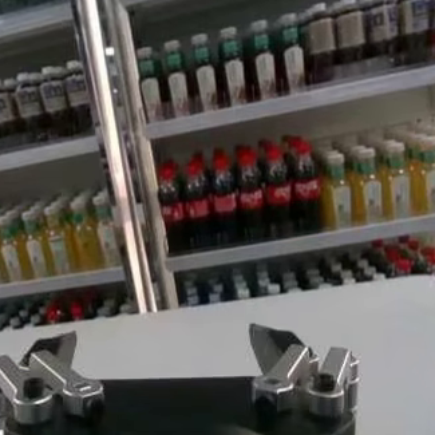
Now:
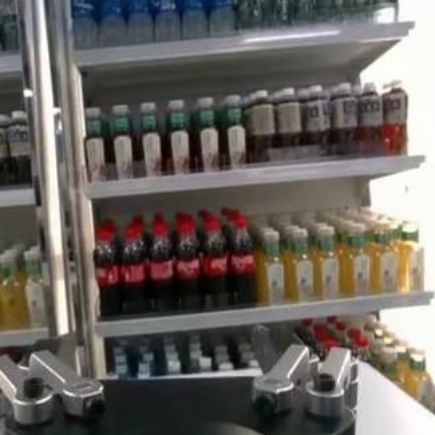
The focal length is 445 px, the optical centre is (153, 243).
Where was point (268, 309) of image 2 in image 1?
[335, 234]
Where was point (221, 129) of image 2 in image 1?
[277, 52]
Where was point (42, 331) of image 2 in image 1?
[117, 270]
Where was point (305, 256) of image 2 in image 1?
[373, 176]
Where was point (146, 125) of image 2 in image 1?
[199, 58]
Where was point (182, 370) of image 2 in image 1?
[251, 296]
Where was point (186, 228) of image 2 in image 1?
[247, 159]
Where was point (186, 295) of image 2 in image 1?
[251, 225]
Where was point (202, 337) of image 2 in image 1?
[269, 266]
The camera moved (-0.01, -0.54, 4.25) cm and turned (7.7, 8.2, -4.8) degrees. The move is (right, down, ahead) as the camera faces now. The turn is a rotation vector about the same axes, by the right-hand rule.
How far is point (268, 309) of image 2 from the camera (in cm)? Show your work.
Same point in image 1: (335, 234)
Lens distortion: small
Corrected for the turn = (335, 234) rotated by (-7.7, -8.2, 4.8) degrees = (263, 305)
Shift in x = 263 - 268 = -5 px, too small to triangulate
Estimated depth ~ 113.2 cm
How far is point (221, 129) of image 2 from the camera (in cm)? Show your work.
Same point in image 1: (277, 52)
Lens distortion: small
Corrected for the turn = (277, 52) rotated by (-7.7, -8.2, 4.8) degrees = (219, 131)
Shift in x = 219 - 221 = -2 px, too small to triangulate
Estimated depth ~ 116.2 cm
